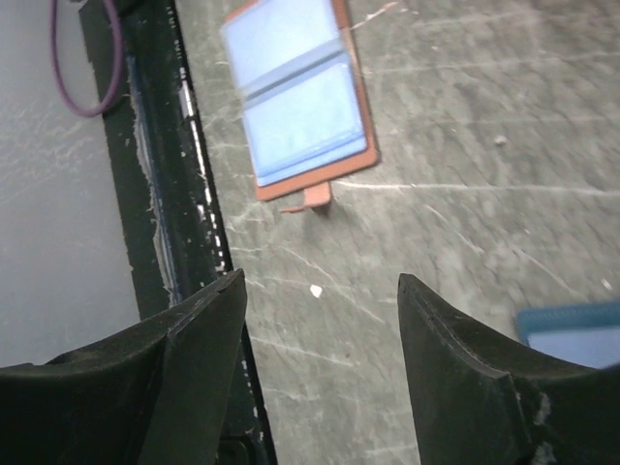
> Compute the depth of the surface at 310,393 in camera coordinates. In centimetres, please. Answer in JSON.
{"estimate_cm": 31.2}
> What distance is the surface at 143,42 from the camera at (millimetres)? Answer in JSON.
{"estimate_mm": 415}
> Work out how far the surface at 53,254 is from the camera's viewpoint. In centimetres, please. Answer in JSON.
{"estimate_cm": 49.4}
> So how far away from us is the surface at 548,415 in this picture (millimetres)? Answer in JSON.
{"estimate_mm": 47}
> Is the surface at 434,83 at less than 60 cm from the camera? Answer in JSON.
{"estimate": true}
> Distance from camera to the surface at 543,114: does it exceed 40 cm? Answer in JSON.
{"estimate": false}
